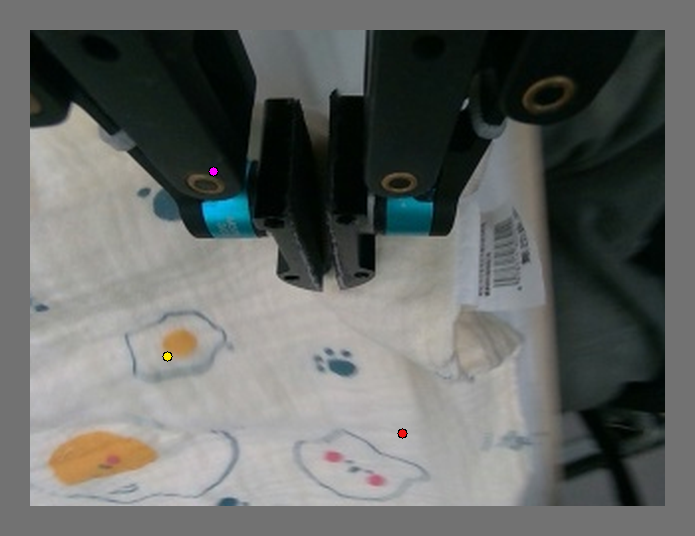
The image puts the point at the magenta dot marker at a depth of 2.7 inches.
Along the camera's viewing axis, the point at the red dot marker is 7.5 inches out.
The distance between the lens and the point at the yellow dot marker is 6.7 inches.
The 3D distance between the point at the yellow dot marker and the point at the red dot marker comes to 4.1 inches.
